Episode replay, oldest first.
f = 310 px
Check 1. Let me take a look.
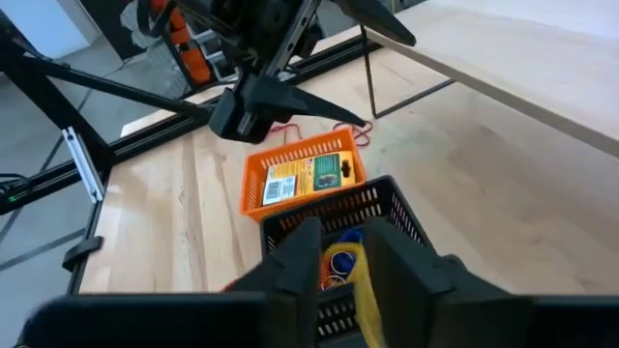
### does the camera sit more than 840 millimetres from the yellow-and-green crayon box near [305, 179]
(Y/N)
N

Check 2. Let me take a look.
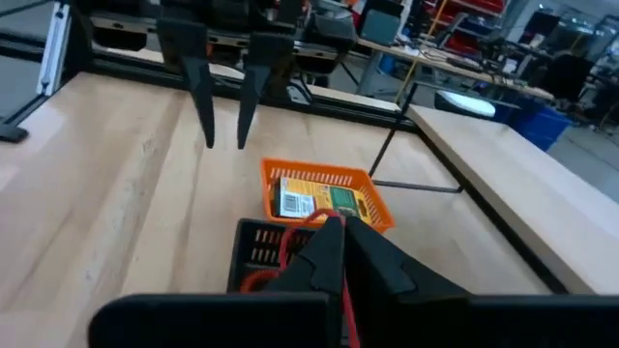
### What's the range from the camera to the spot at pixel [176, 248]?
It's roughly 326 millimetres from the lens.

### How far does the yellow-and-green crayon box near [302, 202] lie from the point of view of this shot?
Approximately 370 millimetres.

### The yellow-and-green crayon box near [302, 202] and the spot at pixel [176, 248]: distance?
145 millimetres or so.

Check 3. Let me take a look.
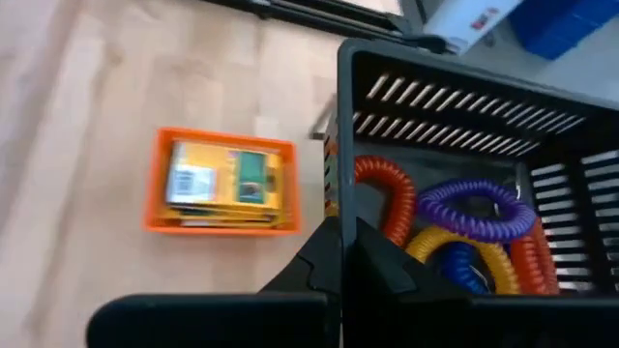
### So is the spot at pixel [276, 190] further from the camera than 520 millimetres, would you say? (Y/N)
N

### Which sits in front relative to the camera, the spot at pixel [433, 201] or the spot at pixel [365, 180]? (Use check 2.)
The spot at pixel [365, 180] is nearer the lens.

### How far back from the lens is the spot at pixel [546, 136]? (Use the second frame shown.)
Approximately 2930 millimetres.

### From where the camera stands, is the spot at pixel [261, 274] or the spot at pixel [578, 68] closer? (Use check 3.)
The spot at pixel [261, 274] is the nearer one.

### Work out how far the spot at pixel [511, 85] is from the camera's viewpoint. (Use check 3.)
That's 146 millimetres.

